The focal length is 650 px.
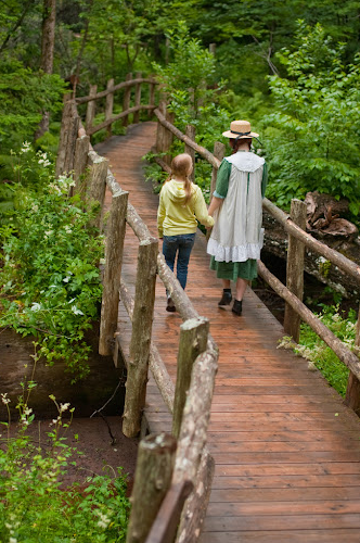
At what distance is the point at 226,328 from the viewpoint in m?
6.60

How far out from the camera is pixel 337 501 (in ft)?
13.9

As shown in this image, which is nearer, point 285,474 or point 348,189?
point 285,474

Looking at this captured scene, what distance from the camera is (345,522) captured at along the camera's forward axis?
4066 mm

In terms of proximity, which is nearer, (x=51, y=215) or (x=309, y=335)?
(x=51, y=215)

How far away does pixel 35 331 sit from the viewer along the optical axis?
6771mm

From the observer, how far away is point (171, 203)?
6.31m

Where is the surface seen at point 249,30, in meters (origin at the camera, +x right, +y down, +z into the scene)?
(1.77, -6.09, 16.34)

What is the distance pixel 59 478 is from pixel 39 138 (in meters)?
7.51

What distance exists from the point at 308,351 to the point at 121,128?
12445mm

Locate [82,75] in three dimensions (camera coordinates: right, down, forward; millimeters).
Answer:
(-2931, -5910, 19450)

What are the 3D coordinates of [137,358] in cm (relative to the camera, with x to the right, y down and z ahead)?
(-33, 67, 504)

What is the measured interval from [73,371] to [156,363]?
2.37 m

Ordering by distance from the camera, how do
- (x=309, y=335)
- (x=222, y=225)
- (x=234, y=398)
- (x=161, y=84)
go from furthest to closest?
(x=161, y=84), (x=309, y=335), (x=222, y=225), (x=234, y=398)

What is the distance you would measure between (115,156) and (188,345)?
35.3 ft

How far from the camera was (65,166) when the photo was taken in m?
10.3

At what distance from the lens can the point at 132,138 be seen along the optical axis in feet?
53.7

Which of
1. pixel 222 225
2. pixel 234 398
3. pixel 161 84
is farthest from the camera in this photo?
pixel 161 84

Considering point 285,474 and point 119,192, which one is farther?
point 119,192

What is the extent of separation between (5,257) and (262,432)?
149 inches

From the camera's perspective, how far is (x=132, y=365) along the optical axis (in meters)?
5.08

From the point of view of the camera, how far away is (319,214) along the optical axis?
9.54 meters

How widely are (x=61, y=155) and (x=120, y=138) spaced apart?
5766mm
